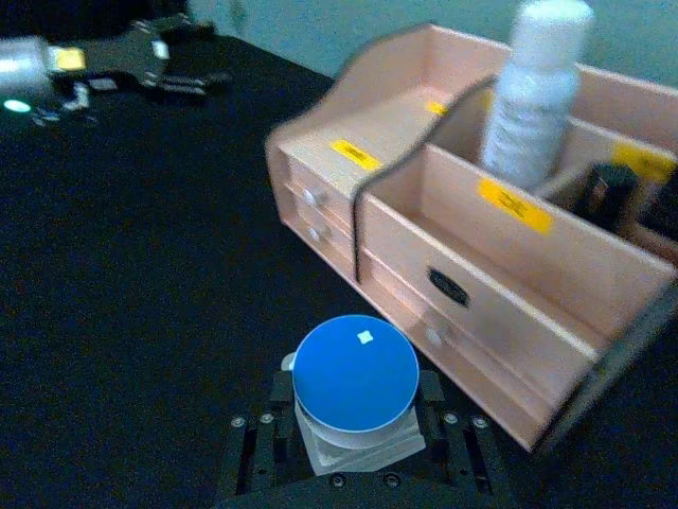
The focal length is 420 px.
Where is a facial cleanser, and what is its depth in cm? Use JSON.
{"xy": [535, 95], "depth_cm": 22.2}
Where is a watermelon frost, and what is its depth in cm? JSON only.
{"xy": [354, 372], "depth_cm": 15.1}
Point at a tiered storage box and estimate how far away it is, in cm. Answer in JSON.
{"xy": [498, 266], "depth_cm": 28.2}
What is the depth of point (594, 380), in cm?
17.4
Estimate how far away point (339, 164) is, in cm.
31.5
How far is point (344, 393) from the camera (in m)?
0.148
